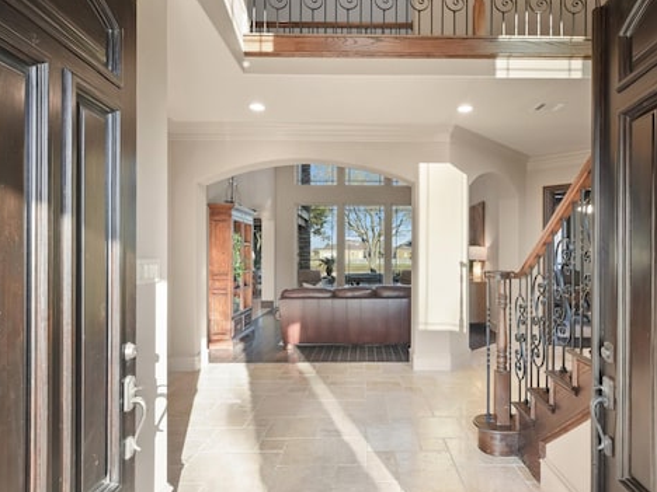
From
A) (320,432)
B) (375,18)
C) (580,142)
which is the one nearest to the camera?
(320,432)

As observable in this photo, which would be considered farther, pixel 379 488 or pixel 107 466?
pixel 379 488

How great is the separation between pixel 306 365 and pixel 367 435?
84.2 inches

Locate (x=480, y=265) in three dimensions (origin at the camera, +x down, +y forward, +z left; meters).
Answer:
(0.36, 7.51, -2.76)

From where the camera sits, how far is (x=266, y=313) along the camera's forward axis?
9950mm

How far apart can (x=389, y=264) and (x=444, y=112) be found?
257 inches

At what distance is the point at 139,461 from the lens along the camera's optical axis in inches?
78.9

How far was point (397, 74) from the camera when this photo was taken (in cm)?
370

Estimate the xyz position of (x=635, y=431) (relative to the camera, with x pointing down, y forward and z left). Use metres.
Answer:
(0.47, 1.01, -0.78)

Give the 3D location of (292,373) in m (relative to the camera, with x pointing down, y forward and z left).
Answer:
(1.47, 4.92, 0.39)

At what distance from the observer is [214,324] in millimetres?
6199

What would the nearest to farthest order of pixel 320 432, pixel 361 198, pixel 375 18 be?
1. pixel 320 432
2. pixel 375 18
3. pixel 361 198

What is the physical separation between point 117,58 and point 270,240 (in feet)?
31.1

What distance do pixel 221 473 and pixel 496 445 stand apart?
71.5 inches

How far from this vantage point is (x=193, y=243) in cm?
530

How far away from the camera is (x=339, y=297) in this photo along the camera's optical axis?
6.06 metres

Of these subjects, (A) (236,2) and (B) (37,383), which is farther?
(A) (236,2)

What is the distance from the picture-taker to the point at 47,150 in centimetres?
94

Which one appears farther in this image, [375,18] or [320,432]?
[375,18]

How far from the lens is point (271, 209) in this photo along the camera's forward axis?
35.1 feet

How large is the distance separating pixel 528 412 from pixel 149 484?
88.2 inches

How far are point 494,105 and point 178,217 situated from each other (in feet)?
12.5

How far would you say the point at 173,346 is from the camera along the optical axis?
17.1 feet
